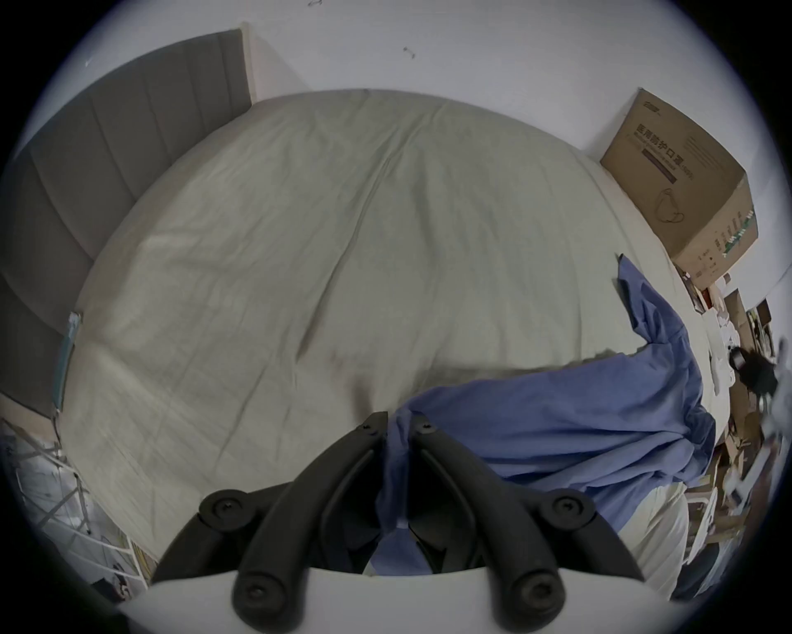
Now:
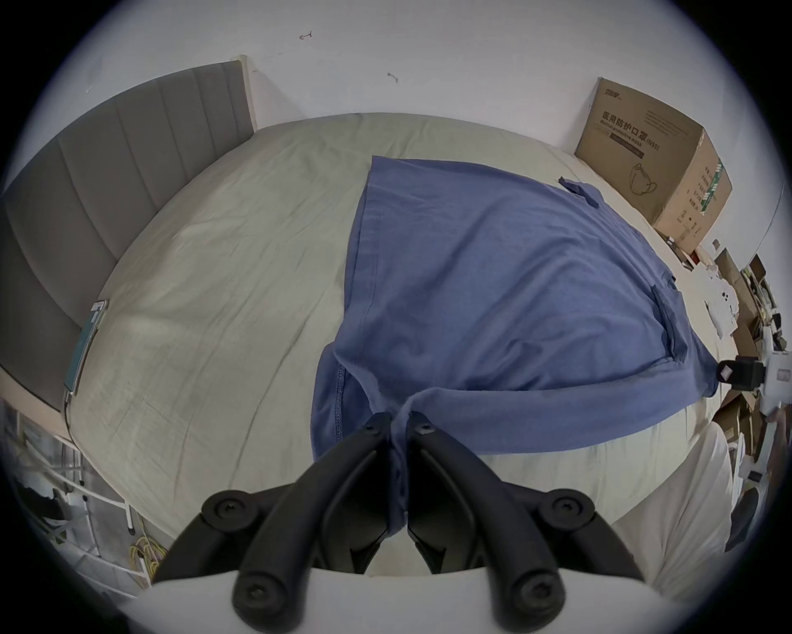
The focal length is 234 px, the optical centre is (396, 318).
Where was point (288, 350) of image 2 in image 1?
[226, 434]
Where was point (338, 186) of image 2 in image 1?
[309, 194]
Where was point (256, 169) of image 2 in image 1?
[232, 158]
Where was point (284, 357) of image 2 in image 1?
[222, 441]
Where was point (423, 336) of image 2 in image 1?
hidden
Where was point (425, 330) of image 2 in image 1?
hidden
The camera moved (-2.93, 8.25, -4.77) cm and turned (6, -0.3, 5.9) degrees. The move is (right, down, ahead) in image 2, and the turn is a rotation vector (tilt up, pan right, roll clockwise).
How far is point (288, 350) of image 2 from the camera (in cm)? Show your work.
Same point in image 1: (226, 434)
Lens distortion: too large to triangulate
Estimated depth ≈ 16.3 cm
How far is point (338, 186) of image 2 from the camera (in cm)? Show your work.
Same point in image 1: (309, 194)
Lens distortion: too large to triangulate
Estimated depth ≈ 30.0 cm
